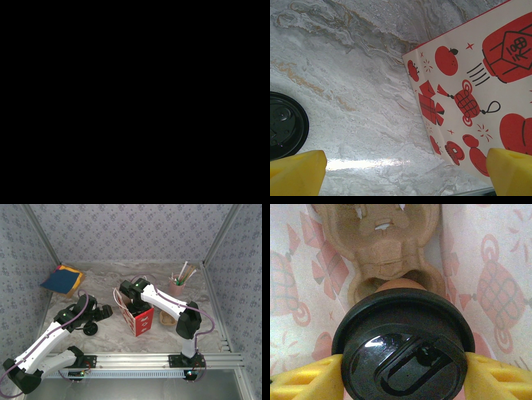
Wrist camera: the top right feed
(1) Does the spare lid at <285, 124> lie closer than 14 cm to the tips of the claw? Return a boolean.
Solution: False
